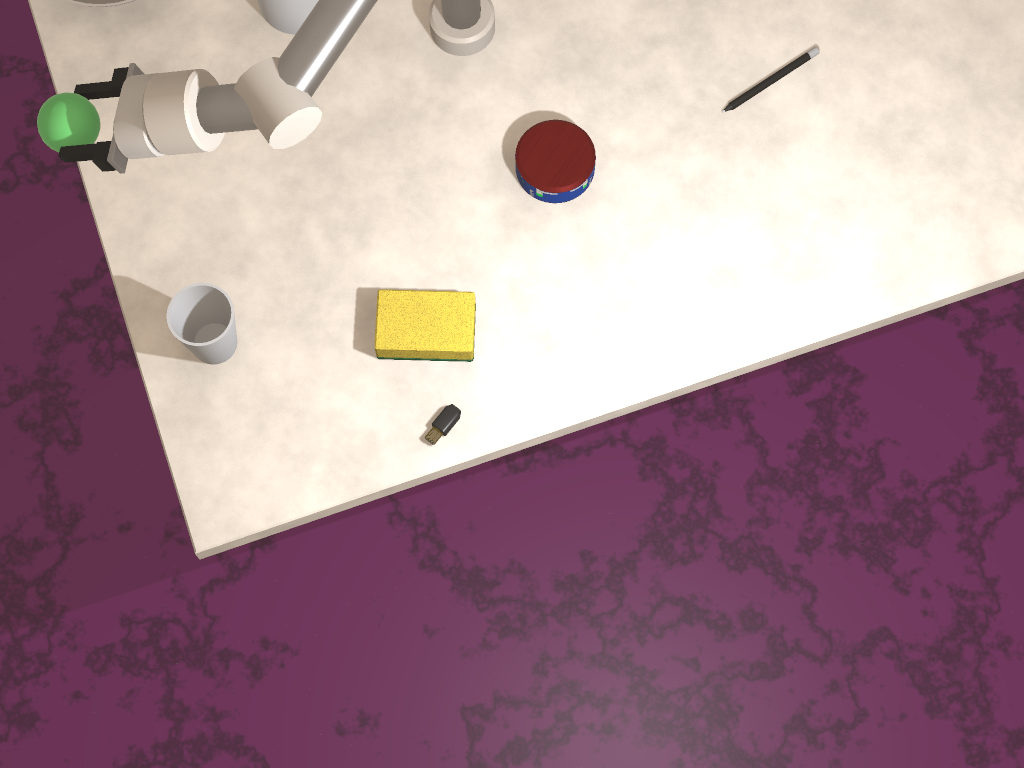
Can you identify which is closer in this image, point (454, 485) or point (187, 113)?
point (187, 113)

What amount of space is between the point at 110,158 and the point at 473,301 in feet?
1.34

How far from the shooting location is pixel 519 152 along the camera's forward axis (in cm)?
186.1

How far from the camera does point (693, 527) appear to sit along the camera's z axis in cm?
256.8

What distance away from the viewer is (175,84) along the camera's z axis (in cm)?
155.9

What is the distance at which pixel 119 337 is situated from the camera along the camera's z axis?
266.8 cm

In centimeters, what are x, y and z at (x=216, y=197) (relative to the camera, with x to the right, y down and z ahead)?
(-31.5, -19.9, 188.5)

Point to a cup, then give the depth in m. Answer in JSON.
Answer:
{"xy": [204, 322], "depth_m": 1.829}

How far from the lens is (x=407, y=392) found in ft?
5.95

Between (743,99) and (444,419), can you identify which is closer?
(444,419)

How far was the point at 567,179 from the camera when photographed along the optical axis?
6.071ft

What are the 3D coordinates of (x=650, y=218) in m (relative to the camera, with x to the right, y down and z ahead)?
(0.147, -0.175, 1.874)

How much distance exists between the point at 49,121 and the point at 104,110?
318 mm

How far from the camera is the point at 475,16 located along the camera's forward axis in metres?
1.90

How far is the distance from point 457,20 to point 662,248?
1.080 feet

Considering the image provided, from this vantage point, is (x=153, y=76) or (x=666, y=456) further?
(x=666, y=456)

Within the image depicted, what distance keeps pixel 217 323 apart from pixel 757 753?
107.2cm

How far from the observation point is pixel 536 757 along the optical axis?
2.46 m

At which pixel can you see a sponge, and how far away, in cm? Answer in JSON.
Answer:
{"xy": [425, 325], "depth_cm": 180.1}
